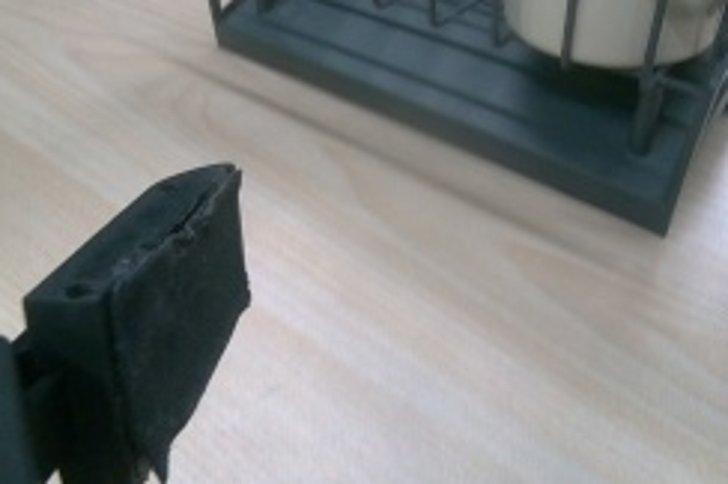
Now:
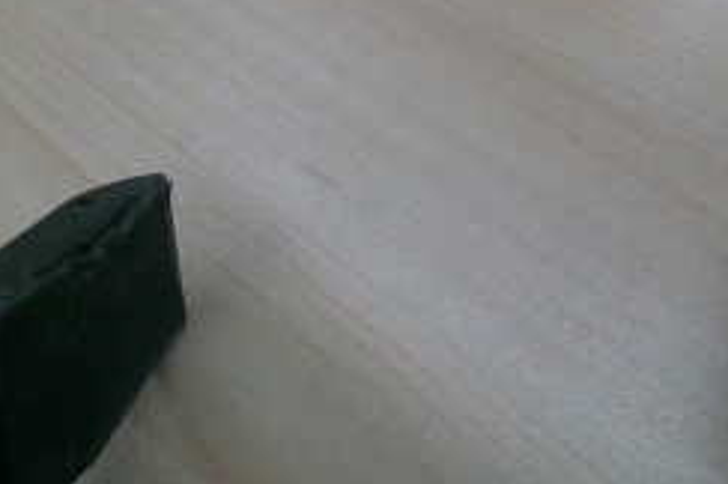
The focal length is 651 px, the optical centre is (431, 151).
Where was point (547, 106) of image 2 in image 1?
out of view
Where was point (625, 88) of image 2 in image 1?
out of view
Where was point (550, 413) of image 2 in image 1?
out of view
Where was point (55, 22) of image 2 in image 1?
out of view
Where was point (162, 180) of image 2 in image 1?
on the gripper
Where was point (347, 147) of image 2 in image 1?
out of view
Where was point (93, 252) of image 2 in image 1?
on the gripper
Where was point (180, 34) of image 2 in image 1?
out of view
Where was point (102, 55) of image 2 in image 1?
out of view
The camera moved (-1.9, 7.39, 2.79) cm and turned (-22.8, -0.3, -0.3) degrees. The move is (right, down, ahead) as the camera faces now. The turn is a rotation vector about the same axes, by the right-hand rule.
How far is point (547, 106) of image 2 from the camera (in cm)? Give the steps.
Match in image 1: out of view, so can't triangulate
Depth ≈ 11.7 cm
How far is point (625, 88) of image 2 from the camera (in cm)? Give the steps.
Match in image 1: out of view, so can't triangulate
Depth ≈ 11.9 cm
